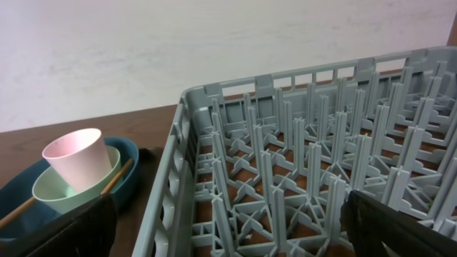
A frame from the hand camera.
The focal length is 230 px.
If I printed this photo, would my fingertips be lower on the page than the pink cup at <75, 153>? Yes.
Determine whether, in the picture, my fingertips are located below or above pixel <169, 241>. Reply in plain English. The fingertips appear above pixel <169, 241> in the picture.
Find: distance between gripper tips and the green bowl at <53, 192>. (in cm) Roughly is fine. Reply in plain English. The green bowl at <53, 192> is 36 centimetres away.
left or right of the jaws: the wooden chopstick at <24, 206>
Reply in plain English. Left.
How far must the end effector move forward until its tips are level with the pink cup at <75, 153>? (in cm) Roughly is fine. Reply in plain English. It's 19 centimetres.
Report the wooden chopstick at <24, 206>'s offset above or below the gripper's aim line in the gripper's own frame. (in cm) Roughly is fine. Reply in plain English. Move 15 centimetres down.
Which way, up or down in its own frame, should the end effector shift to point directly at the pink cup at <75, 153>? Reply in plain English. Move down.
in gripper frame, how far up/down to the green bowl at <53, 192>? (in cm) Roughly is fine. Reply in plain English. It's 16 centimetres down in the gripper's frame.
